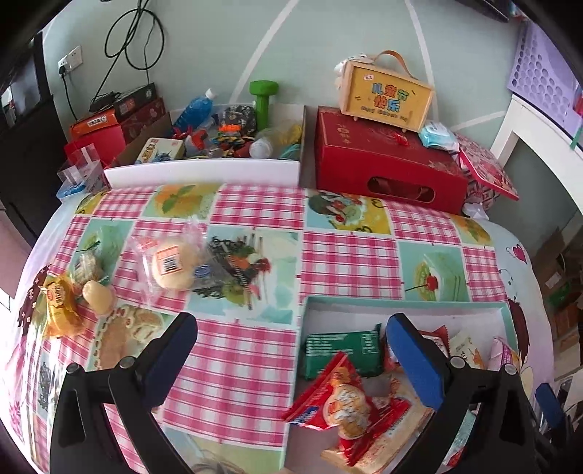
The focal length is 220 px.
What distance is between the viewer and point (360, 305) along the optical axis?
8.46 inches

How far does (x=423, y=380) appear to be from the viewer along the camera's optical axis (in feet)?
0.22

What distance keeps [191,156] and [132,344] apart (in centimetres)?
42.0

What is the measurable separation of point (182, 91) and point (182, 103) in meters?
0.04

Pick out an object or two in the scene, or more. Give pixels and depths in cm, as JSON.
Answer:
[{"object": "table", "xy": [255, 365], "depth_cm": 19.6}, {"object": "bun", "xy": [173, 264], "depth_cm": 20.5}]

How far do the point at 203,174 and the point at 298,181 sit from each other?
0.516 feet

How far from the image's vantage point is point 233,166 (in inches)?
12.84

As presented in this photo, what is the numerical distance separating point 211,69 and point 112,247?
505 mm

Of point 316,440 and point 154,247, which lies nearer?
point 316,440

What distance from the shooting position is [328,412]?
132 millimetres

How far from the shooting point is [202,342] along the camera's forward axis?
0.671 feet

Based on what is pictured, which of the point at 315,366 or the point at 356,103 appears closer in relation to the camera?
the point at 315,366

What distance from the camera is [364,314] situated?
22.4cm

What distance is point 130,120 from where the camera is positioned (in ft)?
1.26

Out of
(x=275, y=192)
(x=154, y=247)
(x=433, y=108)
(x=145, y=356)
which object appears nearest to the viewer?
(x=145, y=356)

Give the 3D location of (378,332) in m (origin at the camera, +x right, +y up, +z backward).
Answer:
(0.085, -0.079, -0.195)

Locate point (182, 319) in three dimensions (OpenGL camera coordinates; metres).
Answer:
(-0.051, -0.032, -0.092)

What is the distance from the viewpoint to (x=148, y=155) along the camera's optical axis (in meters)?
0.41
